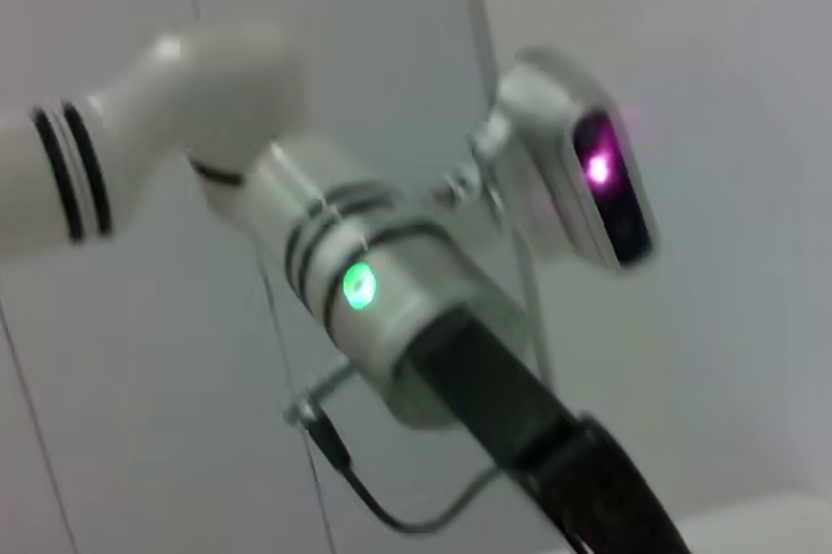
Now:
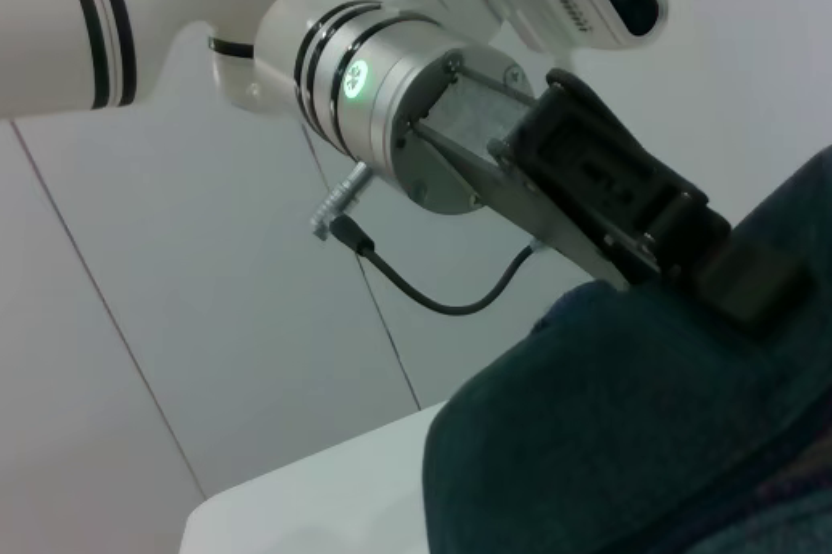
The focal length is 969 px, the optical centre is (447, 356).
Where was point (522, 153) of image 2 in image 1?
moved
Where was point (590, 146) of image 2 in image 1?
moved
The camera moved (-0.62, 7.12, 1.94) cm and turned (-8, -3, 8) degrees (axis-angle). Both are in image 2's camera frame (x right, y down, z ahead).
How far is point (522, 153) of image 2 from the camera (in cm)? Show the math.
Match in image 1: it moved, so can't triangulate
Depth ≈ 21.9 cm
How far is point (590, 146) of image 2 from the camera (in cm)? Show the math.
Match in image 1: it moved, so can't triangulate
Depth ≈ 21.7 cm
